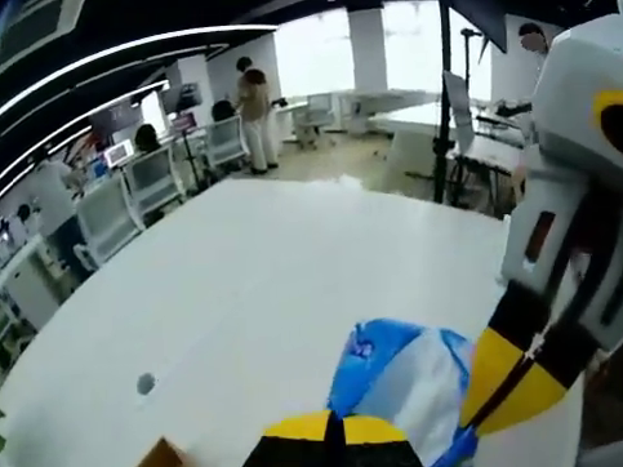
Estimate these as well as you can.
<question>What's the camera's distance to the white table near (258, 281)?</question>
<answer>about 498 mm</answer>
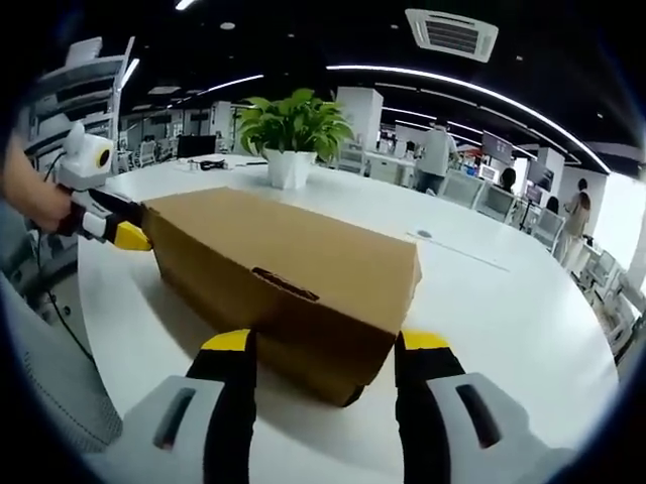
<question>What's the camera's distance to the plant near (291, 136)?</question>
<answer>about 571 mm</answer>
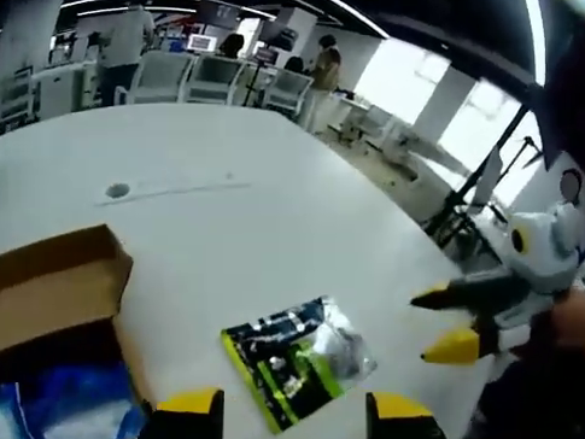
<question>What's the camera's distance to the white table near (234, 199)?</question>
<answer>about 438 mm</answer>
